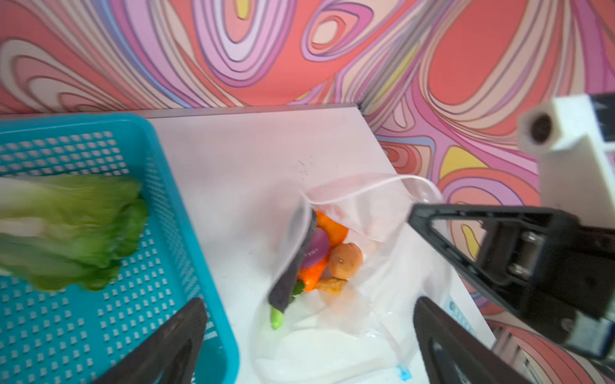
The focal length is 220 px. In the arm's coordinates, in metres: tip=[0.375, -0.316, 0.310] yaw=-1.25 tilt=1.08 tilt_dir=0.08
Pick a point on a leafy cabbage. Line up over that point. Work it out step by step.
Leafy cabbage: at (73, 229)
Spot straight below the gripper: (227, 327)
Gap right in the image: about -0.185 m
Gap up in the image: about 0.084 m
Image right, in the arm's axes = (cos(yaw), sin(yaw)) = (cos(-1.25), sin(-1.25)) = (0.315, -0.949)
Image up, in the arm's axes = (-sin(yaw), cos(yaw)) = (0.949, 0.315)
Move = gap right * image right + gap up * image up = -0.185 * (0.315, -0.949) + 0.084 * (0.949, 0.315) = (0.021, 0.202) m
Goal = tip + move = (0.375, -0.316) + (0.021, 0.202) = (0.396, -0.114) m
Distance to move = sqrt(0.021^2 + 0.202^2) = 0.203 m
Lined up before the move (within 0.02 m)? 0.203 >= 0.02, so no
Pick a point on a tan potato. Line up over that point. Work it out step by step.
Tan potato: at (344, 261)
Spot straight below the gripper: (227, 327)
Gap right in the image: about 0.170 m
Gap up in the image: about 0.090 m
Image right, in the arm's axes = (cos(yaw), sin(yaw)) = (cos(-1.25), sin(-1.25)) = (0.315, -0.949)
Image up, in the arm's axes = (-sin(yaw), cos(yaw)) = (0.949, 0.315)
Move = gap right * image right + gap up * image up = 0.170 * (0.315, -0.949) + 0.090 * (0.949, 0.315) = (0.139, -0.133) m
Goal = tip + move = (0.375, -0.316) + (0.139, -0.133) = (0.514, -0.449) m
Distance to move = sqrt(0.139^2 + (-0.133)^2) = 0.192 m
Lined up before the move (within 0.02 m)? 0.192 >= 0.02, so no
